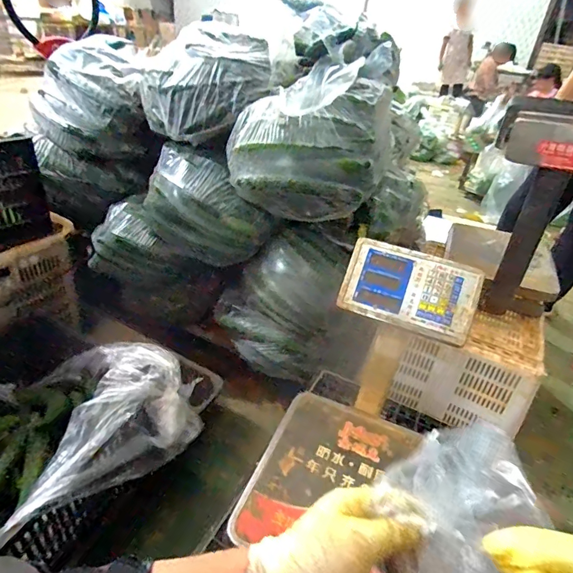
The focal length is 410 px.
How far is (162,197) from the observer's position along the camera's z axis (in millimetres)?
1030

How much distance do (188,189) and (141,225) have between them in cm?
17.6

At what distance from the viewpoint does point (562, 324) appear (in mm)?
2002

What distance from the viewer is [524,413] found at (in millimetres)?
1013

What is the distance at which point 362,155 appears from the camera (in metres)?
0.905

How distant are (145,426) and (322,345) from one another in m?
0.486

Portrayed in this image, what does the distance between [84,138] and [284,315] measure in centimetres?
72.4

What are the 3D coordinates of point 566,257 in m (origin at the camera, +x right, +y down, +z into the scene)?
(1.207, -0.124, 1.753)

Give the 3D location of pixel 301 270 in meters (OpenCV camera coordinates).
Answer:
(0.038, -0.041, 1.040)

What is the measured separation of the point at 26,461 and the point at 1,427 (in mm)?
90

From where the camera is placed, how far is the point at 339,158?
0.899 meters

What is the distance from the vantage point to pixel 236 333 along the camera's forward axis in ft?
3.659

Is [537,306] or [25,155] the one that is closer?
[25,155]

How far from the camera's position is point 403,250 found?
0.797 metres

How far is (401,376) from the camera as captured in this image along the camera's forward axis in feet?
3.525

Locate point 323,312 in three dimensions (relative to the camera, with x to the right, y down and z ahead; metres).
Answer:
(0.095, 0.068, 1.059)

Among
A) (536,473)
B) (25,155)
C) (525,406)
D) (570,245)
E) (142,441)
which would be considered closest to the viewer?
(142,441)

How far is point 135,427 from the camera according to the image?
0.739 meters

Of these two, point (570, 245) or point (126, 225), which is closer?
point (126, 225)

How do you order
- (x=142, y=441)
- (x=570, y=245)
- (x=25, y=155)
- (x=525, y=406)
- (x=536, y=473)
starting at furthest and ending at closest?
(x=570, y=245), (x=536, y=473), (x=525, y=406), (x=25, y=155), (x=142, y=441)

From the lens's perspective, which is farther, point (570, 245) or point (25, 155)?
point (570, 245)

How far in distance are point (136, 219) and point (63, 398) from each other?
18.89 inches

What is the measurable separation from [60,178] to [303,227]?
0.650m
